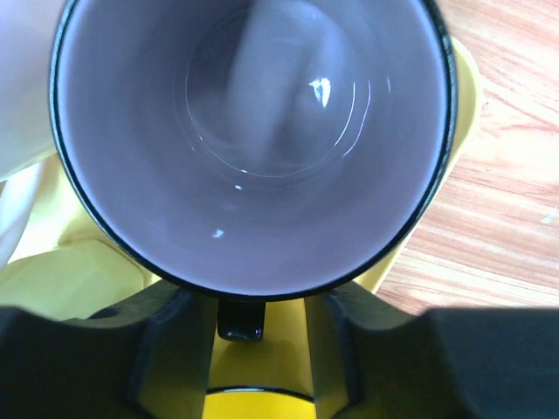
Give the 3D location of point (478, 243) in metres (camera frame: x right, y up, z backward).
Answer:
(0.112, -0.020, -0.187)

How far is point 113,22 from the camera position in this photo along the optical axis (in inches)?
3.03

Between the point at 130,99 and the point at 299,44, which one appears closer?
the point at 130,99

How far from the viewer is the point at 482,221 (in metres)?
0.18

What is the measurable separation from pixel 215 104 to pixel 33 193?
0.09m

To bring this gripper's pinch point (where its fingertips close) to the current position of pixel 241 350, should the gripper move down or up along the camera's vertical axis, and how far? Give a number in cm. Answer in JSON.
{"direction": "down", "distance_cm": 3.2}

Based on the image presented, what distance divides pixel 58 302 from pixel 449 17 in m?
0.20

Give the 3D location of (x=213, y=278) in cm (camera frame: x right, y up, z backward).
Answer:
(-1.5, -1.7, -8.0)

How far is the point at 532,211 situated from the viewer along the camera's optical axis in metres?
0.18

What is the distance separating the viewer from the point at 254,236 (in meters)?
0.10

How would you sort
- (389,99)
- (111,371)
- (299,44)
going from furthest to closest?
(299,44)
(389,99)
(111,371)

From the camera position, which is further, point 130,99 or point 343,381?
point 130,99

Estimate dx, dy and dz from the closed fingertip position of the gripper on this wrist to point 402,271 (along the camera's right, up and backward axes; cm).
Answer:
(8.0, -1.8, -4.9)

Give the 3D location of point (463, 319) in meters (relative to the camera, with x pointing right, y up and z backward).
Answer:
(0.018, -0.011, -0.033)

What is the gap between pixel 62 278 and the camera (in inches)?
5.88

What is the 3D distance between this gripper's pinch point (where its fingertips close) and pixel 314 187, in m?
0.04

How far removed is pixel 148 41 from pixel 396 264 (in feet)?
0.55

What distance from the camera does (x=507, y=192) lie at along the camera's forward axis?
0.17m

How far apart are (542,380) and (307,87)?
12.5 centimetres

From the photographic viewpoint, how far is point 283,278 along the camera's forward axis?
0.08 meters

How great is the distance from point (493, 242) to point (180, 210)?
17.4 cm

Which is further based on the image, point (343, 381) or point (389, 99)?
point (389, 99)

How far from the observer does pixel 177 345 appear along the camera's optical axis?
0.08 m

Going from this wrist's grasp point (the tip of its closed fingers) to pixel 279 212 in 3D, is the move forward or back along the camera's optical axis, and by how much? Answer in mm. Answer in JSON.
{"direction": "back", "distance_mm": 38}

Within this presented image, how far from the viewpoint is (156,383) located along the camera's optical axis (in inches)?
2.57

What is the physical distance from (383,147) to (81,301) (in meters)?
0.14

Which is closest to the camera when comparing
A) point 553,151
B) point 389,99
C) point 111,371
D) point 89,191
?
point 111,371
